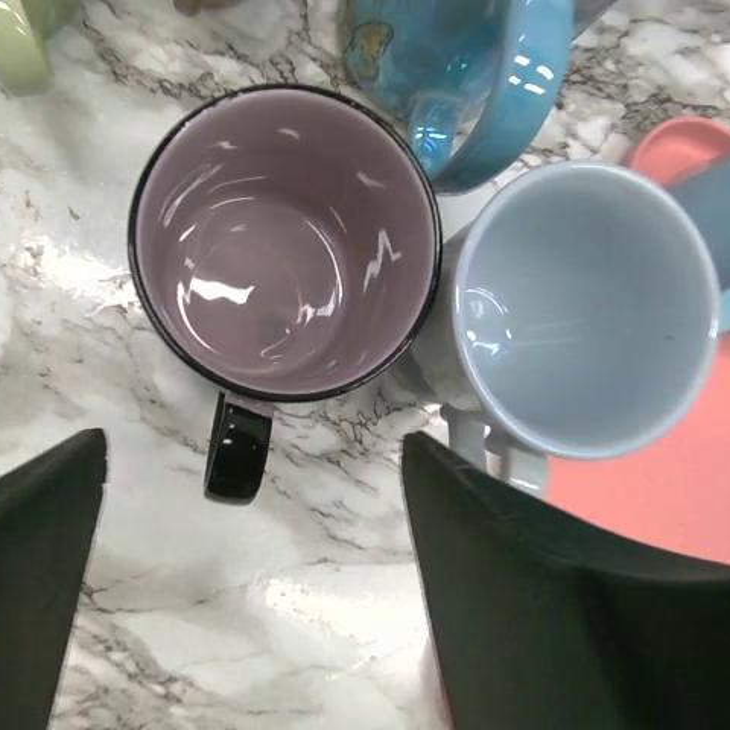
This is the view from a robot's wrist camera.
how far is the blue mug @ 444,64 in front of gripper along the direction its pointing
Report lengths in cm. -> 13.5 cm
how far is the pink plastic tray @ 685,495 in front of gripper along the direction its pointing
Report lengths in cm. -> 5.3 cm
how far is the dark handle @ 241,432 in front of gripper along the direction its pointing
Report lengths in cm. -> 1.6 cm
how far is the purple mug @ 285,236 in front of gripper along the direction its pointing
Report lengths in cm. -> 12.0 cm
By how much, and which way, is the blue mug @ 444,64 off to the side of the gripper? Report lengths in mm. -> 65 mm to the right
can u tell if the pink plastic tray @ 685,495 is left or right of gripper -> right
